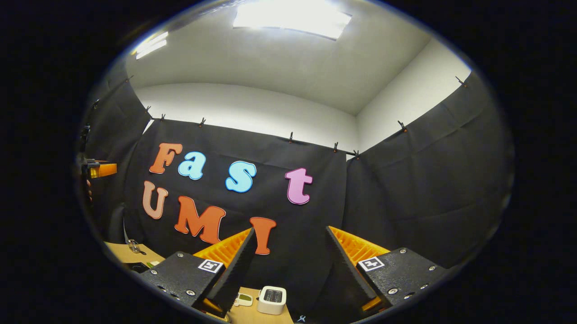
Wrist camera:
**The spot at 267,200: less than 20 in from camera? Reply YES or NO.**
NO

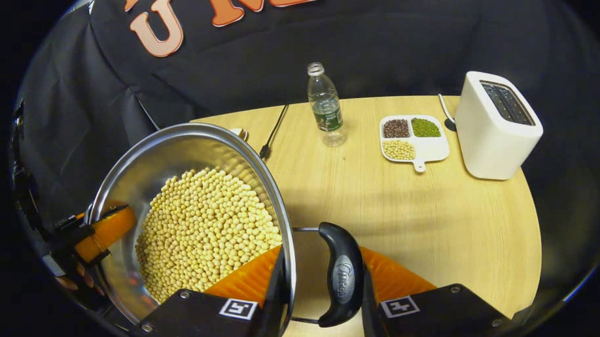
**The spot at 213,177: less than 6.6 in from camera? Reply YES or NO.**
NO

